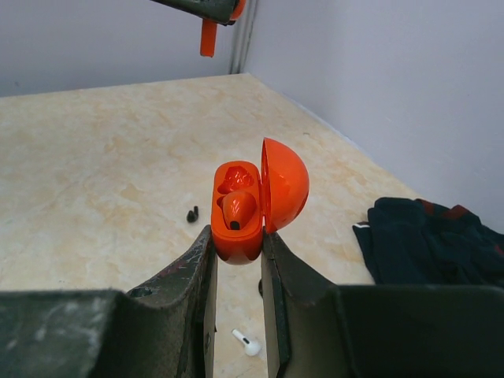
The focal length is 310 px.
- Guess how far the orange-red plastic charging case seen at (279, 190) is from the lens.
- ~11 centimetres
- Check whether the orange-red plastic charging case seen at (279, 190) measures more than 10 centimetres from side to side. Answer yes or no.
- No
